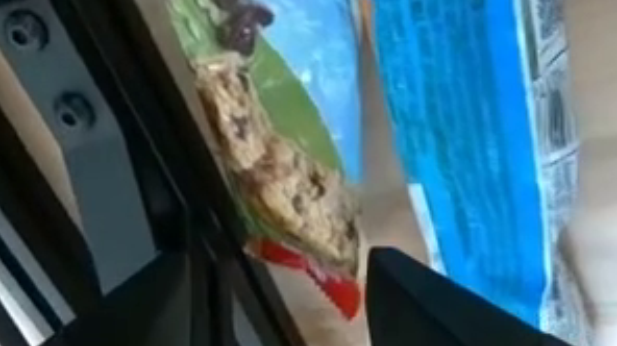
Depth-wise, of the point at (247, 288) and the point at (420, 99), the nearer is the point at (420, 99).
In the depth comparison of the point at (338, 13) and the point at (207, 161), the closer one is the point at (338, 13).
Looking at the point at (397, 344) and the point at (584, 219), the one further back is the point at (584, 219).
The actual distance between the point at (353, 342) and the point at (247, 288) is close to 4 cm.
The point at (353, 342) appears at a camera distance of 19 cm.
